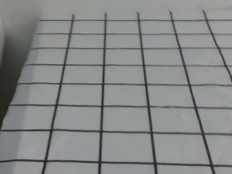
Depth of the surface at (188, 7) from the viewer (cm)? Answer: Roughly 58.2 centimeters
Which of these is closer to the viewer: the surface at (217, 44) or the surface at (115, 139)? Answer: The surface at (115, 139)
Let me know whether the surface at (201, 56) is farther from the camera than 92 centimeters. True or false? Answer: False
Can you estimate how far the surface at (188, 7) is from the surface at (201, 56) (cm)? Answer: Roughly 13.2 centimeters
